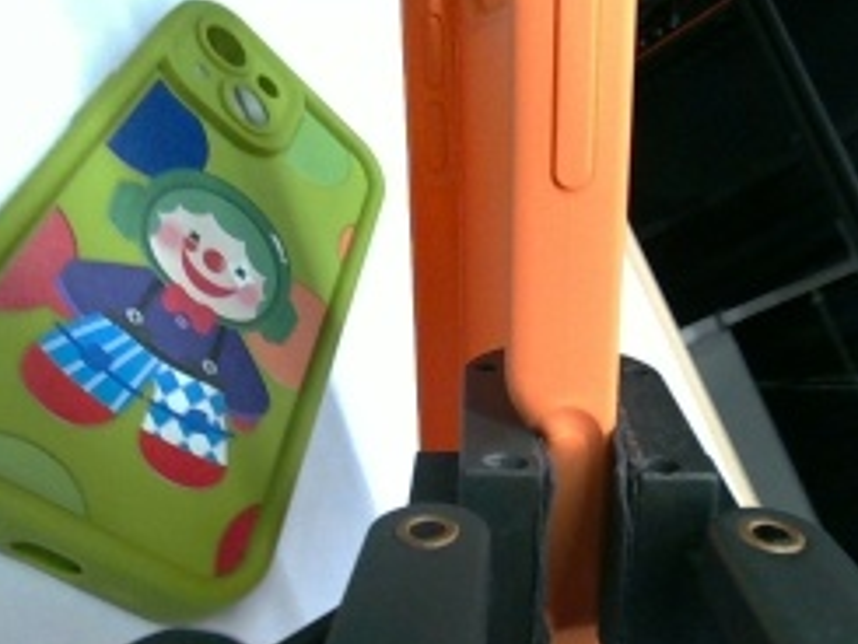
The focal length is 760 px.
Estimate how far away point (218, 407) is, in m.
0.159
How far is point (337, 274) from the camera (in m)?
0.207
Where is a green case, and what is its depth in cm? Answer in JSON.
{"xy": [78, 404], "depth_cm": 13.5}
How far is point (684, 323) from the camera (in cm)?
164.0
